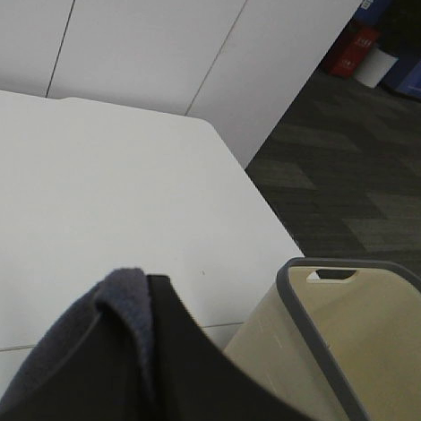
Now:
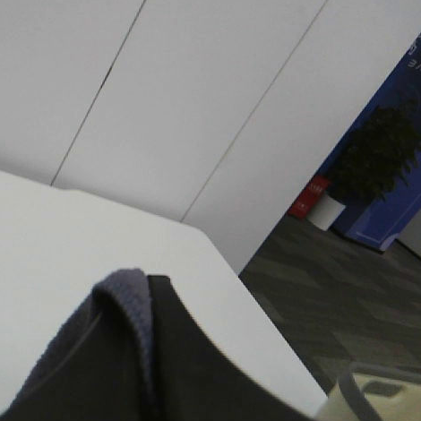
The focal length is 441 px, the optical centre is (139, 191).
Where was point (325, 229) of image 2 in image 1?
[373, 86]
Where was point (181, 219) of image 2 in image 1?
[186, 111]
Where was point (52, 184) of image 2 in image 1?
[46, 94]
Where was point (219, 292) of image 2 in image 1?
[216, 184]
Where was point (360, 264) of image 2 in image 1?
[408, 120]
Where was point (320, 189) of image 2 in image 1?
[368, 43]
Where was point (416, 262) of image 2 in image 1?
out of view
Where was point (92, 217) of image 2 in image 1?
[88, 124]
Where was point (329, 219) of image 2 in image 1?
[378, 75]
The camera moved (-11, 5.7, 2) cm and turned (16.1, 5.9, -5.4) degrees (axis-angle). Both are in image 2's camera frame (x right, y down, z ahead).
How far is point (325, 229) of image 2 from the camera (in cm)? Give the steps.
Same point in image 1: (373, 86)
Lens distortion: small
With the camera's turn undone = (373, 86) rotated by (-16.1, -5.9, 5.4) degrees = (316, 233)
Disparity in x = 316 − 325 = -9 px, too small to triangulate
Depth ≈ 514.1 cm
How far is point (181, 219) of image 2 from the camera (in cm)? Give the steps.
Same point in image 1: (186, 111)
Lens distortion: small
With the camera's turn undone = (186, 111) rotated by (-16.1, -5.9, 5.4) degrees = (141, 239)
Disparity in x = 141 − 181 = -40 px
Pixels from centre = 141 − 139 = 2 px
Depth = (focal length × move right − pixels from centre × move ahead) / disparity = (441 × (-11) − 2 × 2) / (-40) = (-4851 − 4) / (-40) = -4855 / (-40) = 121.4 cm
